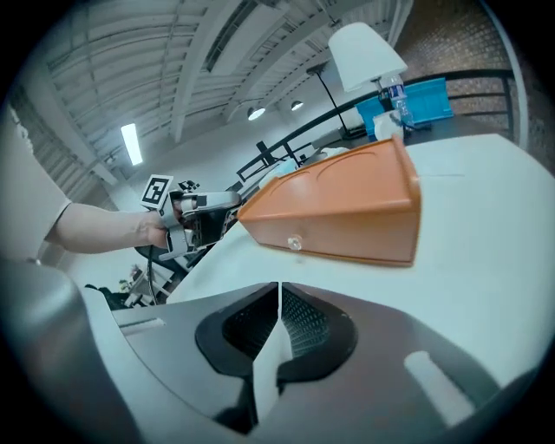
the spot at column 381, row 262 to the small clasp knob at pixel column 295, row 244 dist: 96 mm
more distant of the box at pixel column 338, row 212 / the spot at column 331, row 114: The spot at column 331, row 114
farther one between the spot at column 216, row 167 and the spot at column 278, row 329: The spot at column 216, row 167
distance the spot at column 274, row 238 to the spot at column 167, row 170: 4326 mm
